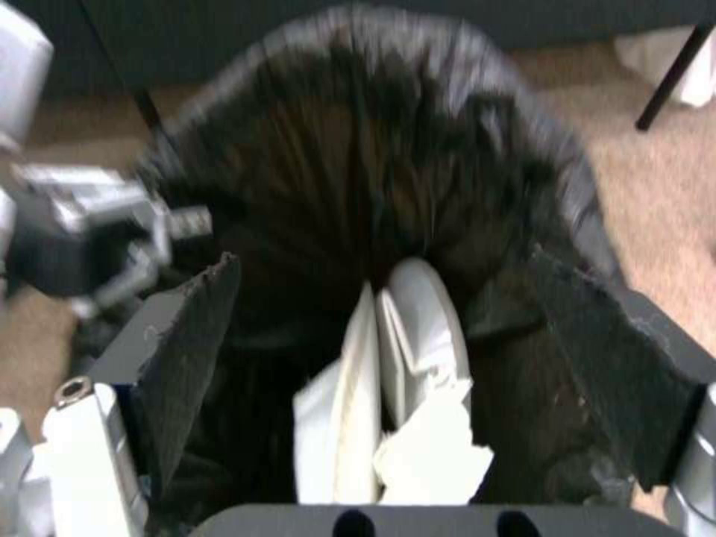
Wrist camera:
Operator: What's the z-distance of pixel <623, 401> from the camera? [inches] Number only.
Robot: 3.4
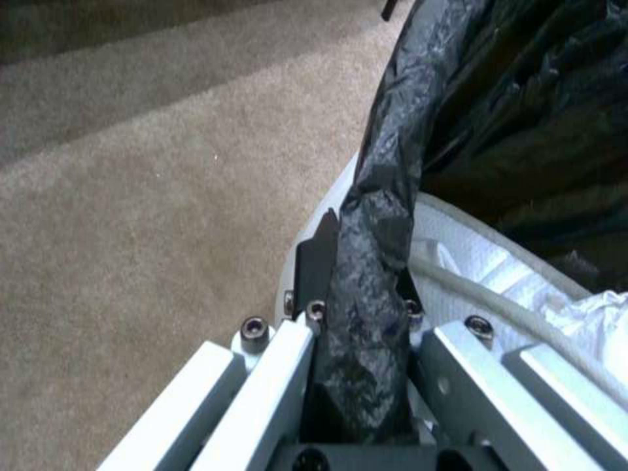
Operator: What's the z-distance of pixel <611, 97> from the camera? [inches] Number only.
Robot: 6.5
